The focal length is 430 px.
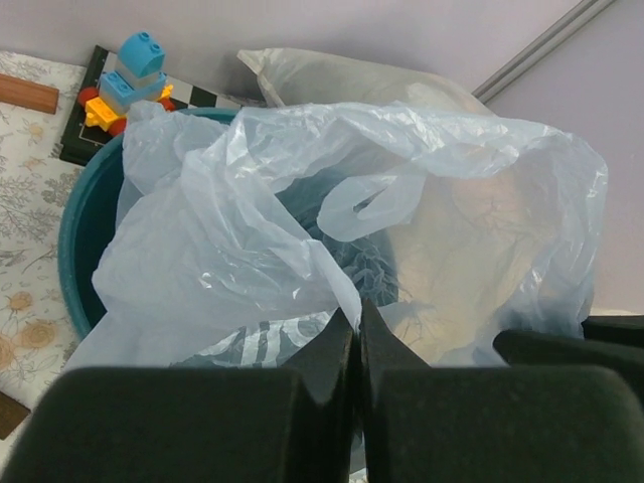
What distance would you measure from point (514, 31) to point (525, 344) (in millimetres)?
695

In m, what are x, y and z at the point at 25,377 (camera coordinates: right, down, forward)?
(-0.291, 0.135, 0.453)

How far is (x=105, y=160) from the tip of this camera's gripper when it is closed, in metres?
0.221

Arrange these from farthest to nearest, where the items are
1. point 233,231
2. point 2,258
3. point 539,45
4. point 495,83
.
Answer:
1. point 495,83
2. point 539,45
3. point 2,258
4. point 233,231

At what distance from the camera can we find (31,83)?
552 mm

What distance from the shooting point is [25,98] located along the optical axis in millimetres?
545

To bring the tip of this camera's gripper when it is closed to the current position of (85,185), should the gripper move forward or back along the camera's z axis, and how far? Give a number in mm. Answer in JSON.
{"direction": "forward", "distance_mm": 131}

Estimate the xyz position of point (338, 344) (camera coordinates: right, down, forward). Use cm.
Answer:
(0.4, 2.4, 9.9)

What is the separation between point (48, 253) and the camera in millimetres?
505

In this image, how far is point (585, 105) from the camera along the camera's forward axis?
2.299 feet

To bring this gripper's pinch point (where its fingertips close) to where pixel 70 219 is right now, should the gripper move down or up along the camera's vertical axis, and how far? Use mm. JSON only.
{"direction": "up", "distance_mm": 33}

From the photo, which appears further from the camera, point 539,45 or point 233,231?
point 539,45

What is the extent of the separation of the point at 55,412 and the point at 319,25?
0.667 metres

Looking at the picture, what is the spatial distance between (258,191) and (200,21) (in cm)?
50.2

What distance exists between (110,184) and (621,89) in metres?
0.746

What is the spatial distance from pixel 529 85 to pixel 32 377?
2.847ft

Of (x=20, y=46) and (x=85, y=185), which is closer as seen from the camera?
(x=85, y=185)

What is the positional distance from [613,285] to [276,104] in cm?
61.5

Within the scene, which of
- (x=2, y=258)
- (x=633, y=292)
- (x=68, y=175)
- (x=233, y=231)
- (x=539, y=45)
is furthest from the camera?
(x=539, y=45)

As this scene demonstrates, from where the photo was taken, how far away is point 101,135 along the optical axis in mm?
544

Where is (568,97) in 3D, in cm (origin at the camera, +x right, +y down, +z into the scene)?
(43.5, -25.6, 72.3)

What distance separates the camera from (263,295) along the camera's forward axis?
17.0cm

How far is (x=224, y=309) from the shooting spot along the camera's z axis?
0.175 m

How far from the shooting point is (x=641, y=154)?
63.4 cm

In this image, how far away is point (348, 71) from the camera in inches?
22.37

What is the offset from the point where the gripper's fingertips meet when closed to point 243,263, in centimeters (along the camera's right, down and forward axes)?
(-4.3, -1.2, 2.4)

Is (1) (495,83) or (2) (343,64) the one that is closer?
(2) (343,64)
